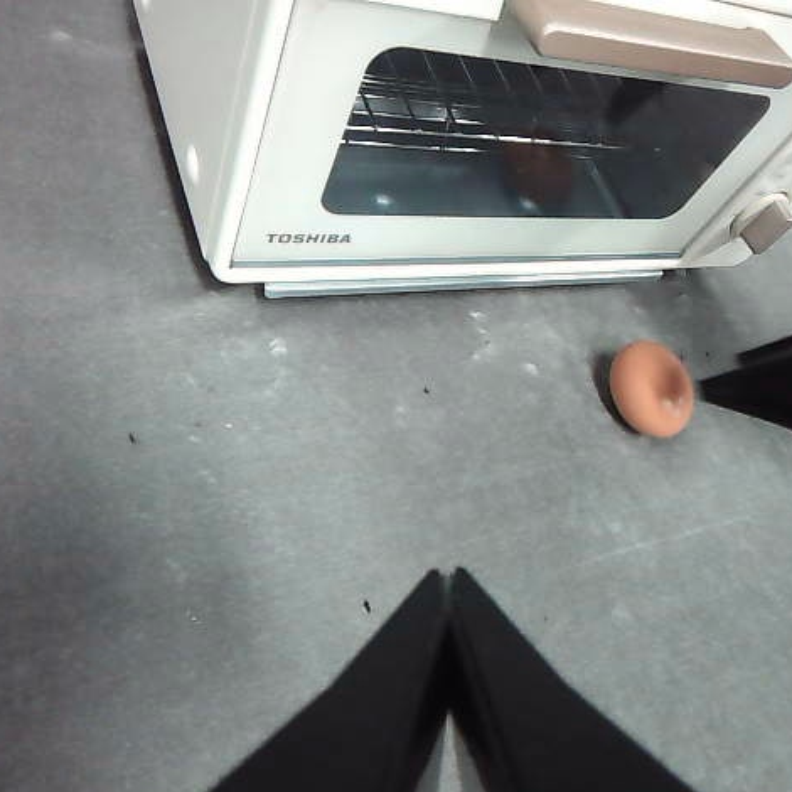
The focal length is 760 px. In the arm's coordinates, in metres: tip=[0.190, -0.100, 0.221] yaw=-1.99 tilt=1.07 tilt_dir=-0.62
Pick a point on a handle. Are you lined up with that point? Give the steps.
Handle: at (595, 32)
Spot straight below the gripper: below the picture
Error right in the picture ≈ 0.055 m
Error up in the picture ≈ 0.224 m
Picture right, in the arm's axes = (cos(yaw), sin(yaw)) = (cos(-1.99), sin(-1.99)) = (-0.407, -0.913)
Picture up, in the arm's axes = (-sin(yaw), cos(yaw)) = (0.913, -0.407)
Move = error right · picture right + error up · picture up = 0.055 · (-0.407, -0.913) + 0.224 · (0.913, -0.407) = (0.182, -0.141) m
New position = tip + move = (0.190, -0.100) + (0.182, -0.141) = (0.372, -0.241) m
Distance to move = √(0.182² + (-0.141)²) = 0.230 m
Lined up (within 0.02 m)? 0.230 ≥ 0.02, so no
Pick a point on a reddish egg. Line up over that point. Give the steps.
Reddish egg: at (651, 386)
Spot straight below the gripper: below the picture
Error right in the picture ≈ 0.186 m
Error up in the picture ≈ 0.231 m
Picture right, in the arm's axes = (cos(yaw), sin(yaw)) = (cos(-1.99), sin(-1.99)) = (-0.407, -0.913)
Picture up, in the arm's axes = (-sin(yaw), cos(yaw)) = (0.913, -0.407)
Move = error right · picture right + error up · picture up = 0.186 · (-0.407, -0.913) + 0.231 · (0.913, -0.407) = (0.135, -0.264) m
New position = tip + move = (0.190, -0.100) + (0.135, -0.264) = (0.325, -0.364) m
Distance to move = √(0.135² + (-0.264)²) = 0.297 m
Lined up already (within 0.02 m)? 0.297 ≥ 0.02, so no
